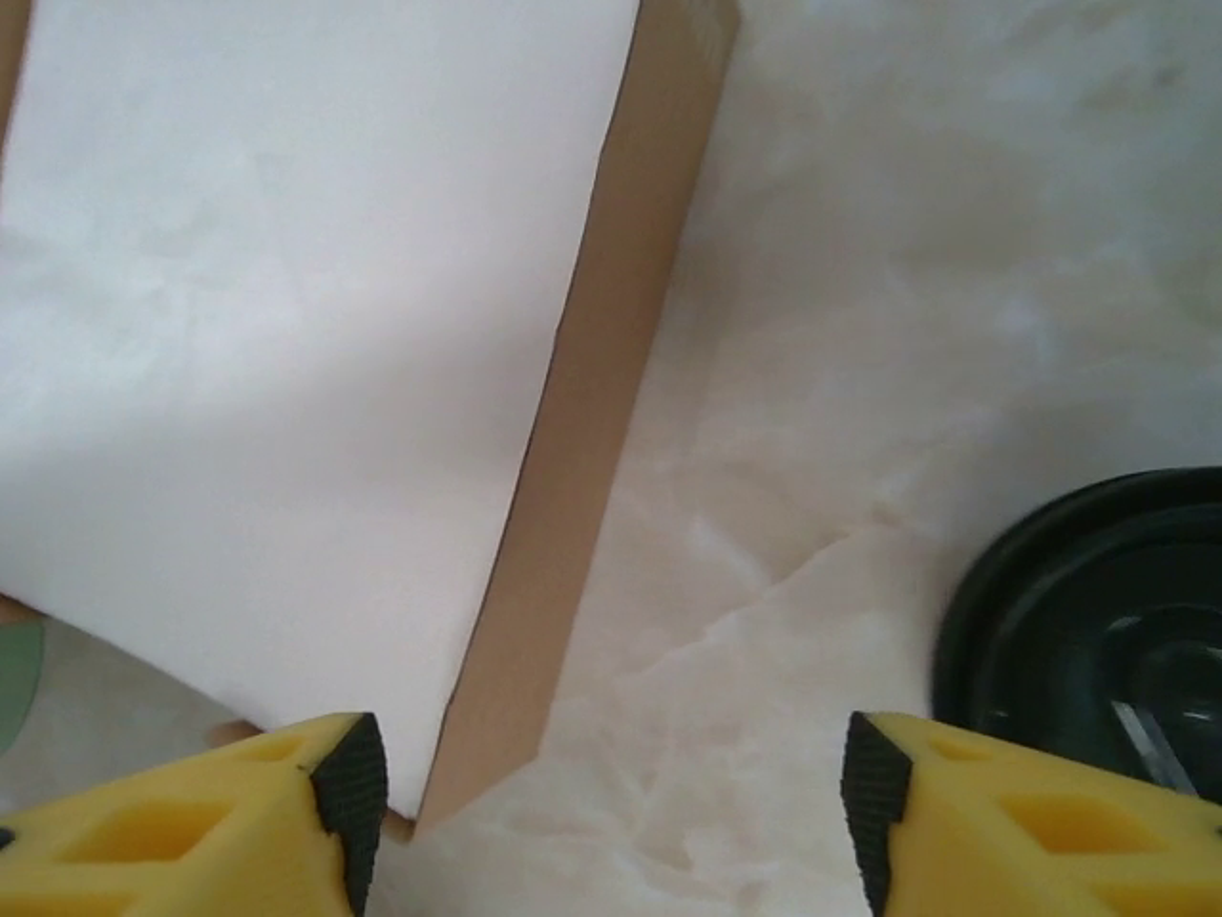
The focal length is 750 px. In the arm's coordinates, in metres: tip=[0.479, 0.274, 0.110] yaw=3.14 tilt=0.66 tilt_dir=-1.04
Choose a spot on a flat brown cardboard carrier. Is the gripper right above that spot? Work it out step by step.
Flat brown cardboard carrier: at (287, 346)
Where the gripper would land: (759, 651)
Gap right in the image ≈ -0.105 m
Gap up in the image ≈ 0.075 m
Image right, in the arm's axes = (cos(yaw), sin(yaw)) = (cos(3.14), sin(3.14)) = (-1.000, 0.002)
Image up, in the arm's axes = (-sin(yaw), cos(yaw)) = (-0.002, -1.000)
Move = gap right × image right + gap up × image up = -0.105 × (-1.000, 0.002) + 0.075 × (-0.002, -1.000) = (0.105, -0.075) m
Target = tip + move = (0.479, 0.274) + (0.105, -0.075) = (0.584, 0.199) m
Distance to move = √(0.105² + (-0.075)²) = 0.129 m
Lined up (within 0.02 m)? 0.129 ≥ 0.02, so no
